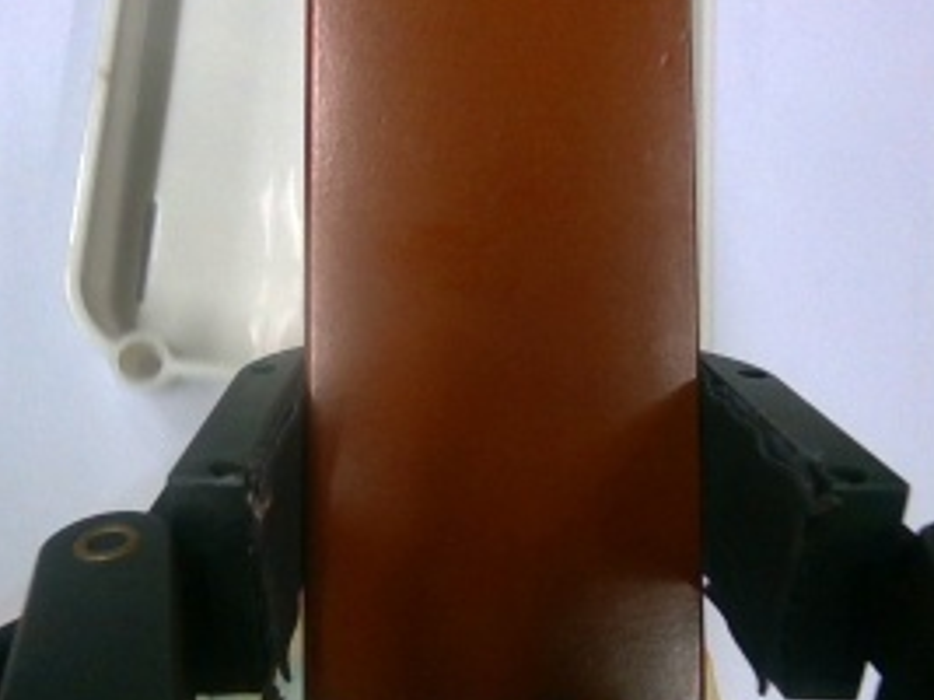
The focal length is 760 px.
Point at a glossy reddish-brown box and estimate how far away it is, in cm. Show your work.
Pixel: (501, 540)
Edges: (309, 343), (694, 343)
Span in pixels = 694 - 309 = 385 px
Physical span: about 4.5 cm
Depth = focal length * physical span / span in pixels = 760 * 4.5 / 385 = 8.9 cm
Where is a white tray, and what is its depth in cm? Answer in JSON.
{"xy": [190, 218], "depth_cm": 25.9}
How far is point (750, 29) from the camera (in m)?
0.320
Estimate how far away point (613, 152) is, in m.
0.091
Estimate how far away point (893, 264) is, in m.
0.327
